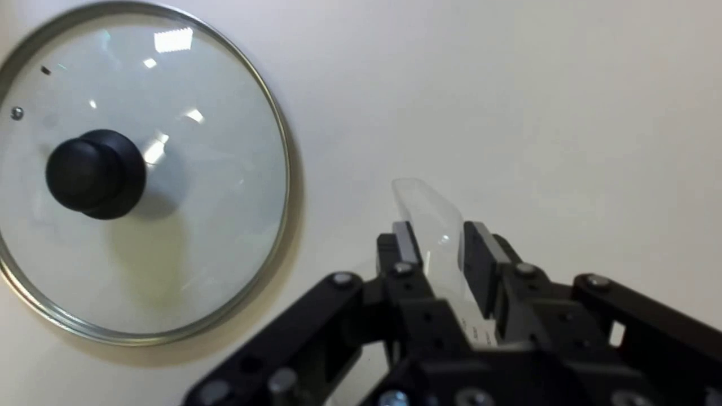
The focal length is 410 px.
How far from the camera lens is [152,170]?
307 millimetres

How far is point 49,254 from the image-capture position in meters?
0.319

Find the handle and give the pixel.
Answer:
(431, 220)

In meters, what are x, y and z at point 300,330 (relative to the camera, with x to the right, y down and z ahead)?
(-0.015, 0.030, 0.100)

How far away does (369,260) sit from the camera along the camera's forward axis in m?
0.299

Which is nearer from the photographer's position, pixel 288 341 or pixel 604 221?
pixel 288 341

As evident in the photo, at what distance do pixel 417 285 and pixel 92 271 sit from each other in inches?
11.72

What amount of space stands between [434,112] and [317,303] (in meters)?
0.209

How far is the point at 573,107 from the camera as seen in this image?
0.280 metres

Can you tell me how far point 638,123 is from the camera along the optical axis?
0.911ft

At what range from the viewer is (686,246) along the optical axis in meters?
0.281

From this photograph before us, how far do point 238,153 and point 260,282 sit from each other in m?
0.097

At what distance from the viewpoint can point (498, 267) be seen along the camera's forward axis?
0.131 metres

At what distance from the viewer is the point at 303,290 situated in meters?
0.304

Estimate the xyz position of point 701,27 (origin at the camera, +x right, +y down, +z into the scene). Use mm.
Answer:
(222, -115, 270)

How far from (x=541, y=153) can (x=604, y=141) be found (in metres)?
0.041

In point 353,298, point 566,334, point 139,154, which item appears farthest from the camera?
point 139,154

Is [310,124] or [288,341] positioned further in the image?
[310,124]
